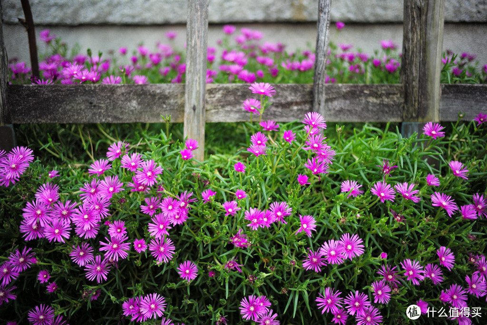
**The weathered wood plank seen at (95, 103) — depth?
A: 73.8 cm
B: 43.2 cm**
A: 73.8 cm

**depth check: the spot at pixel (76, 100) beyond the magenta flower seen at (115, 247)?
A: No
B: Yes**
B: Yes

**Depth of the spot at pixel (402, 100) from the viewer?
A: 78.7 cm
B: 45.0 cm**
A: 78.7 cm

